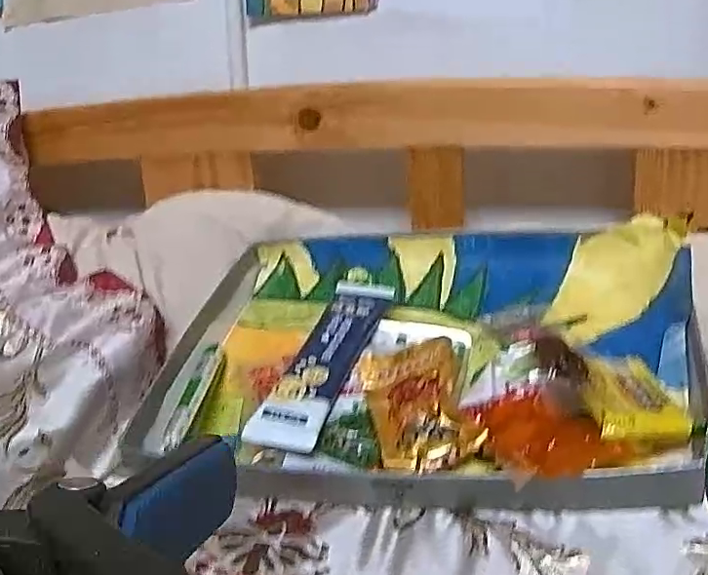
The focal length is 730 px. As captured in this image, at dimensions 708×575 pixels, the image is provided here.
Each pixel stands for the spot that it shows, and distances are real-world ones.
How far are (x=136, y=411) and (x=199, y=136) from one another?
0.919ft

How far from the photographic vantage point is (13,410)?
0.432 m

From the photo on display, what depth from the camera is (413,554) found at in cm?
36.0

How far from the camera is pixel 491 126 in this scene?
57.1 centimetres

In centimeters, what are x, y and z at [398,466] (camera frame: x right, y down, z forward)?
(2.3, 9.9, 39.8)

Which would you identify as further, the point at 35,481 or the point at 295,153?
the point at 295,153

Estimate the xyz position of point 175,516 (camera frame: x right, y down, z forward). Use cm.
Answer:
(-2.9, 3.6, 10.9)

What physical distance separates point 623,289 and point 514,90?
0.592 feet

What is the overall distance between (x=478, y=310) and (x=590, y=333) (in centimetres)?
8.9

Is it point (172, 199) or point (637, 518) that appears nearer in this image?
point (637, 518)

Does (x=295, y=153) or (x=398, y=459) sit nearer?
(x=398, y=459)

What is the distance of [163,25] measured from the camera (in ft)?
2.243

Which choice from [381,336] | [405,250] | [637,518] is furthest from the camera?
[405,250]

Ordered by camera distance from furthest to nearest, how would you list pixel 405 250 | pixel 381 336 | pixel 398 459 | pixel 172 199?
1. pixel 172 199
2. pixel 405 250
3. pixel 381 336
4. pixel 398 459

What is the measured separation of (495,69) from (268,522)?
0.429 metres

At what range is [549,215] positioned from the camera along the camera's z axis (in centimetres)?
60.5

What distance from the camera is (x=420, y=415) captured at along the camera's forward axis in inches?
16.40

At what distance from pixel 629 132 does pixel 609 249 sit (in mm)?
99

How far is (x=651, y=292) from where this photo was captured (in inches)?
19.26

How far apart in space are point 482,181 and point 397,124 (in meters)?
0.087

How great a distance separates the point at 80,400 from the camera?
46.2 centimetres

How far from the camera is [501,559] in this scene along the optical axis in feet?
1.126

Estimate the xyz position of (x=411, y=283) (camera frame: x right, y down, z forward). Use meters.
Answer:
(0.045, -0.003, 0.574)
